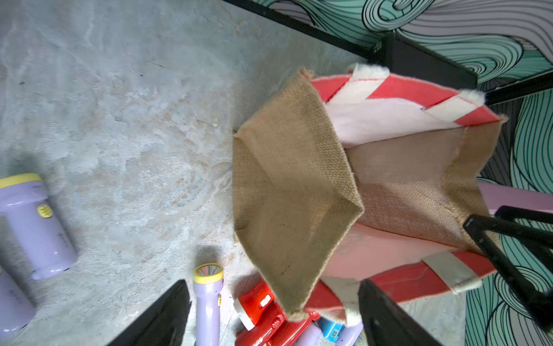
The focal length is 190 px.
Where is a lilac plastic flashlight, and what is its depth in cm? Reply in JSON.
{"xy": [208, 273], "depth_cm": 29.5}
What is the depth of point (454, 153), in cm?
22.6
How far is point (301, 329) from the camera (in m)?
0.34
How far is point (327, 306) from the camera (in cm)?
13.8
